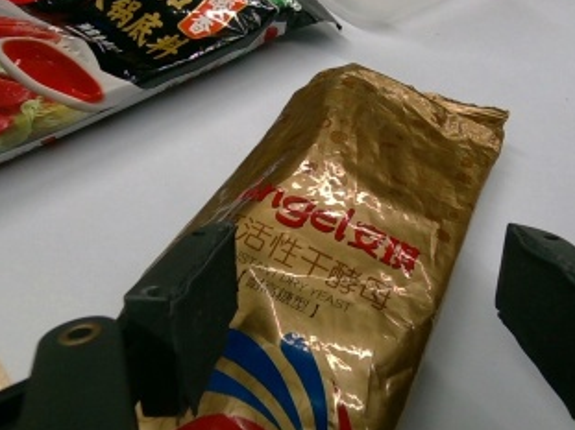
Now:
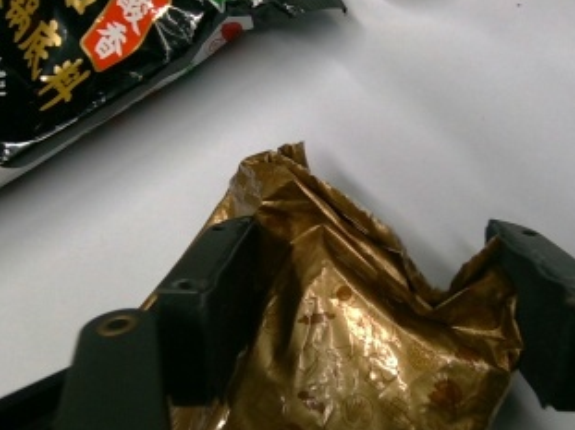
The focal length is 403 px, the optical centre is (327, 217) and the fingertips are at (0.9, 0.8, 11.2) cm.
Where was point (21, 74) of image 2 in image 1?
[129, 43]
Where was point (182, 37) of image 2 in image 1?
[252, 24]
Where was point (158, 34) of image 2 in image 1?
[237, 21]
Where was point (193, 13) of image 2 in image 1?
[256, 15]
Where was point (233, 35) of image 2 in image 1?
[270, 39]
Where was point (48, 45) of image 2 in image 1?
[153, 26]
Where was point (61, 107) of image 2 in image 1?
[171, 57]
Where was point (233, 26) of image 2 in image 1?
[273, 31]
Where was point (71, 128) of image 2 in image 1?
[182, 66]
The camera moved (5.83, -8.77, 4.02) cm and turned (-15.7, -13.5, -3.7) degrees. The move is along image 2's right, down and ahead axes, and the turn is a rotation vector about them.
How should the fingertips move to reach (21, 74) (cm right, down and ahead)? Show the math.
In image 1: (129, 43)
Lens distortion: small
Corrected for the turn = (129, 43) rotated by (15.7, 13.5, 3.7) degrees = (229, -97)
Shift in x = 229 - 21 = 208 px
Pixels from centre = 229 - 327 = -98 px
Depth = (focal length * move right - pixels from centre * move ahead) / shift = (403 * 5.83 - (-98) * 4.02) / 208 = (2349.49 - (-393.96)) / 208 = 2743.45 / 208 = 13.2 cm
Right of the camera ≈ -10.2 cm
Down from the camera ≈ -4.7 cm
Offset = (right, down, depth) - fingertips = (-10.2, -4.7, 13.2) - (0.9, 0.8, 11.2) = (-11.1, -5.5, 2.0) cm
Between the fingers? no
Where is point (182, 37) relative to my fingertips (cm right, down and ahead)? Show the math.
In image 1: (252, 24)
Lens distortion: small
Corrected for the turn = (252, 24) rotated by (15.7, 13.5, 3.7) degrees = (362, -135)
Shift in x = 362 - 182 = 180 px
Pixels from centre = 362 - 327 = 35 px
Depth = (focal length * move right - pixels from centre * move ahead) / shift = (403 * 5.83 - 35 * 4.02) / 180 = (2349.49 - 140.7) / 180 = 2208.79 / 180 = 12.3 cm
Right of the camera = (x - centre x) * depth / focal length = (182 - 327) * 12.3 / 403 = -4.4 cm
Down from the camera = (y - centre y) * depth / focal length = (37 - 217) * 12.3 / 403 = -5.5 cm
Offset = (right, down, depth) - fingertips = (-4.4, -5.5, 12.3) - (0.9, 0.8, 11.2) = (-5.3, -6.3, 1.1) cm
Between the fingers? no
